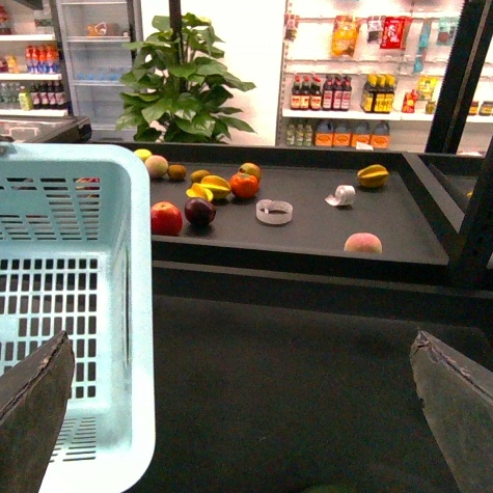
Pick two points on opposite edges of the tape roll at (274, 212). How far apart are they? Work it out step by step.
Physical span ≈ 10.4 cm
Edge pixels: (255, 212), (292, 212)
Span in the image = 292 − 255 = 37 px
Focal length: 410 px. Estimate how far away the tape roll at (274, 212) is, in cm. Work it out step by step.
Depth = focal length × physical span / span in the image = 410 × 10.4 / 37 = 115.2 cm
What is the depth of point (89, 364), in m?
0.460
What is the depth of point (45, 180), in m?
0.387
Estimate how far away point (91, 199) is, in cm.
39.9
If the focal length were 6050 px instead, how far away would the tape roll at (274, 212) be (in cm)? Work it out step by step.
Depth = focal length × physical span / span in the image = 6050 × 10.4 / 37 = 1700.5 cm
